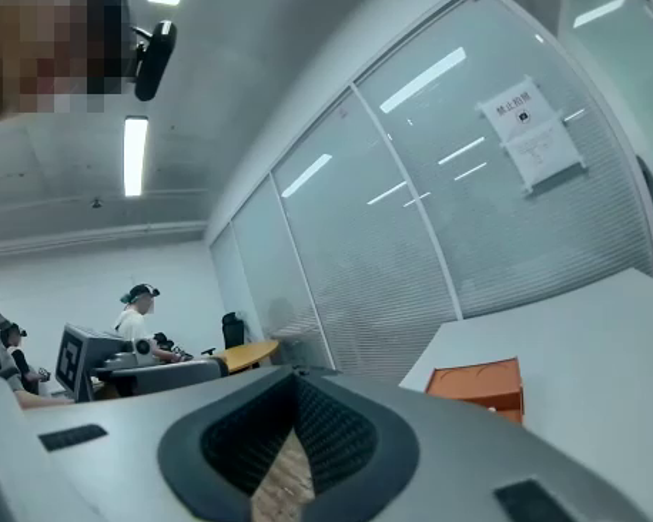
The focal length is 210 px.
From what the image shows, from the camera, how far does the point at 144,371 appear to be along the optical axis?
126 mm

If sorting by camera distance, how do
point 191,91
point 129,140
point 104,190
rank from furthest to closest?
point 104,190 → point 191,91 → point 129,140

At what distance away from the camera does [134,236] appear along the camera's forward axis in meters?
2.43

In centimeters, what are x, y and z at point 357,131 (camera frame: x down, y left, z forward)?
(-85.2, -22.3, 130.6)

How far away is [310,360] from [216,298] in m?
2.07

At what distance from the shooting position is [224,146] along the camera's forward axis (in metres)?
2.42

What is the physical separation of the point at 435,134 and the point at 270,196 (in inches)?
59.70

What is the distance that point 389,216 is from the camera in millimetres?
1282

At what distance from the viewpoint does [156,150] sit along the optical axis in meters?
2.18

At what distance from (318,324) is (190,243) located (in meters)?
2.78

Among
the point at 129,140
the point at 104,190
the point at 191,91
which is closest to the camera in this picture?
the point at 129,140

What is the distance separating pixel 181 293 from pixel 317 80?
3.32 metres

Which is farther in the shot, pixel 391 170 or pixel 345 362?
pixel 345 362

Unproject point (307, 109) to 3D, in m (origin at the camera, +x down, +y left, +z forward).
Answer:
(-1.215, 0.122, 1.497)

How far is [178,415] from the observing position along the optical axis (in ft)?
0.17

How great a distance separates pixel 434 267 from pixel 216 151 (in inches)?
119.78

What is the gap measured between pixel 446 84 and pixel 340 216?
1.04 meters

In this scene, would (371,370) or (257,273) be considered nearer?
(371,370)

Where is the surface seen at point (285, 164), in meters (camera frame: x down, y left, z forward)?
(-0.868, 0.349, 1.798)

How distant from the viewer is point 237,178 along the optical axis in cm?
234.0

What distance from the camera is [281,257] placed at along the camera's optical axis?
2.03 metres

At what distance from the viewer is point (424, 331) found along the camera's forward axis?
48.92 inches

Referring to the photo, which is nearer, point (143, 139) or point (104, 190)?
point (143, 139)
